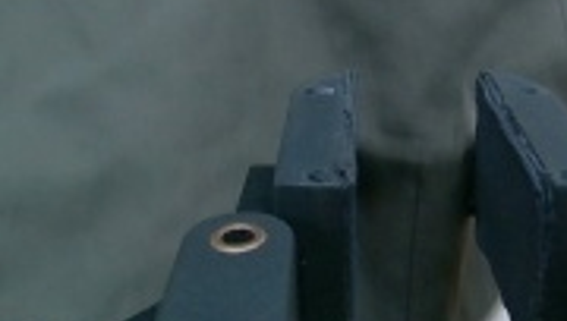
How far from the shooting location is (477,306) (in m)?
0.125

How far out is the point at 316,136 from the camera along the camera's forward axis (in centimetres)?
8.6

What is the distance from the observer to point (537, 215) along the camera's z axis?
2.89 inches

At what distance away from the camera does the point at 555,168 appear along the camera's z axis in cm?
7.4

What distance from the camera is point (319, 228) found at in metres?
0.078

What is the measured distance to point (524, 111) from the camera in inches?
3.41
